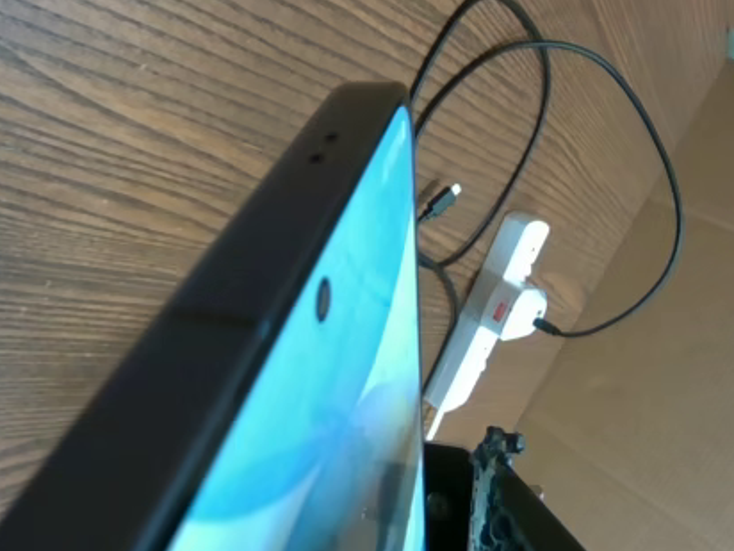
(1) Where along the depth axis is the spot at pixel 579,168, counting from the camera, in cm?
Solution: Approximately 61.0 cm.
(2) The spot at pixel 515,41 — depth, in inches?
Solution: Close to 16.0 in.
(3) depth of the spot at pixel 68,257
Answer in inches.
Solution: Approximately 9.2 in.
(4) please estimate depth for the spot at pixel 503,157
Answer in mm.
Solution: It's 472 mm away.
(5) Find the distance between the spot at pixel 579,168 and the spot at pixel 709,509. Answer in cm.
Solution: Looks like 51.9 cm.
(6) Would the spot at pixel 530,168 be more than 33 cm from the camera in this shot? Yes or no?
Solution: Yes.
